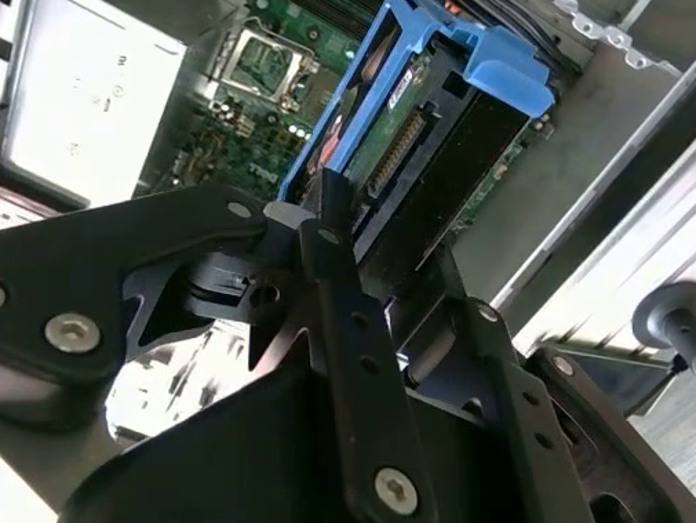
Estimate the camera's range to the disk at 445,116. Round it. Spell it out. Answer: thirteen centimetres
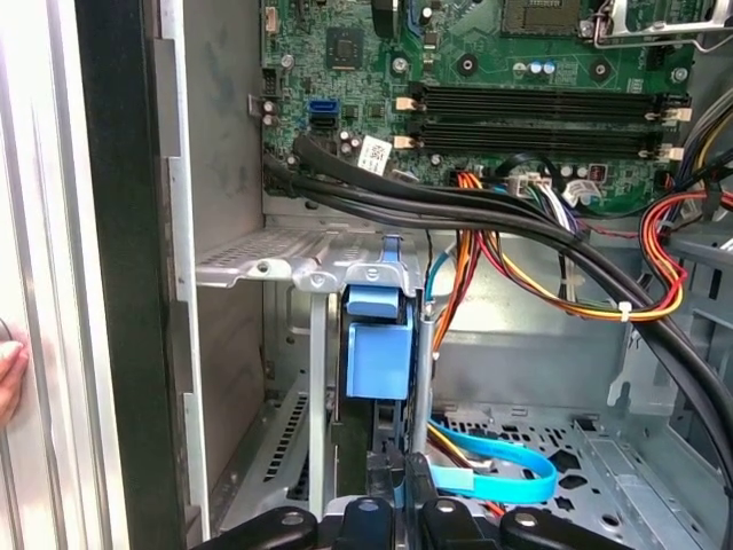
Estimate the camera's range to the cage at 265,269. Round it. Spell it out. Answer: fifteen centimetres
